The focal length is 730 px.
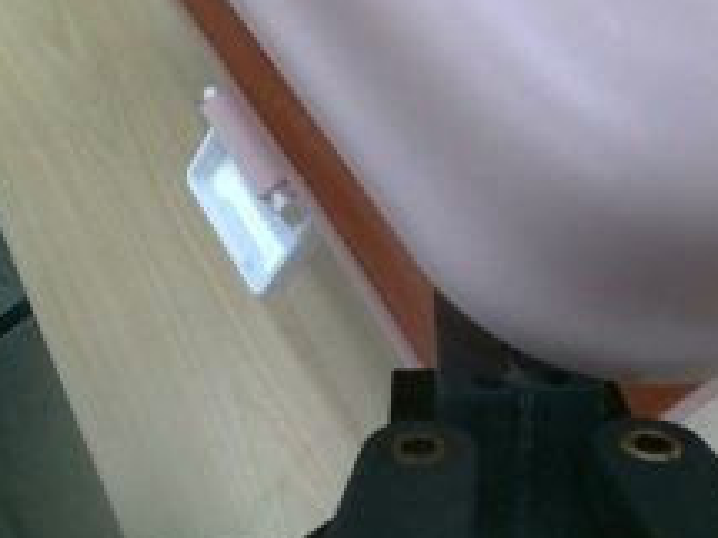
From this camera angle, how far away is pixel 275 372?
30.2 centimetres

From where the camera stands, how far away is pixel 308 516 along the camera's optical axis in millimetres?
280

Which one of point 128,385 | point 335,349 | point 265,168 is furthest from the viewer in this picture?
point 128,385

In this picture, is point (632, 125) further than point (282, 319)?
No

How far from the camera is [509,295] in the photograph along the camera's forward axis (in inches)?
3.25

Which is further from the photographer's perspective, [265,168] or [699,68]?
[265,168]

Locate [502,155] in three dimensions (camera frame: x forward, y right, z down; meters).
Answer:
(0.074, 0.015, -0.012)

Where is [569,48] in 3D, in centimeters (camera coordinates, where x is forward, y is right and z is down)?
(7.0, 2.1, -2.2)

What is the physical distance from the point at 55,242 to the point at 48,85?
0.290 ft

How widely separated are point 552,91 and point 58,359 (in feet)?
1.047

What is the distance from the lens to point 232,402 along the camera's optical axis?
0.305 m

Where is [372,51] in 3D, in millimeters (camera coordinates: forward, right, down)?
(84, 2, -25)

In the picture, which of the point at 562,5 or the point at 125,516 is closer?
the point at 562,5

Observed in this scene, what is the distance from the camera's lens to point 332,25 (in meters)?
0.088

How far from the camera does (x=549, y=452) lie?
3.25 inches

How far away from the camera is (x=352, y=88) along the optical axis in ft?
0.292

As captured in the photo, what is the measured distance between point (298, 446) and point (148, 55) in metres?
0.211

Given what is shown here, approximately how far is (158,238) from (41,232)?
0.067 meters

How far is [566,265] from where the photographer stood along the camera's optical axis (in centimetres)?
7.6

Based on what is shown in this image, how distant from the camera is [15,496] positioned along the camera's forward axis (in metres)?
0.417

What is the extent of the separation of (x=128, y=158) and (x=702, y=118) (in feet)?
1.076

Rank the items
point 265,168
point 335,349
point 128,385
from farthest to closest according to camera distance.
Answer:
1. point 128,385
2. point 335,349
3. point 265,168

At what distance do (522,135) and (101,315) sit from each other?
0.988 feet
